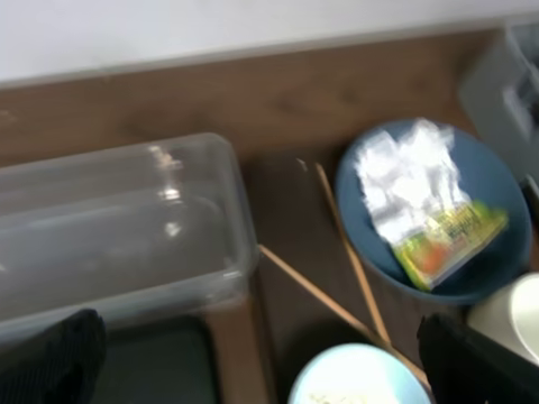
### Viewed in portrait after an anticlockwise quarter-turn, does the light blue bowl at (353, 370) lie toward the top or bottom?
top

### Suppose the light blue bowl at (353, 370) gets flicked horizontally so it crosses the whole picture before leaving. Does it go left or right?
left

